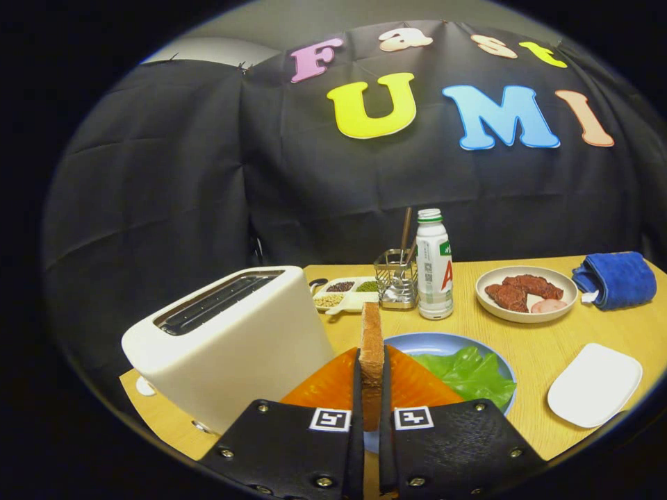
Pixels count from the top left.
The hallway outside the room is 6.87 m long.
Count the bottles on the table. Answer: There is one bottle.
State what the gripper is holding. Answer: a slice of bread
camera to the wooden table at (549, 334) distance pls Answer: 18.7 centimetres
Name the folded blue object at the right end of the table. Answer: a blue cloth or towel
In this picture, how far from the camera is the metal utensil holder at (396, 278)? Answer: 40.4 centimetres
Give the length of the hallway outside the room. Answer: 6.87 m
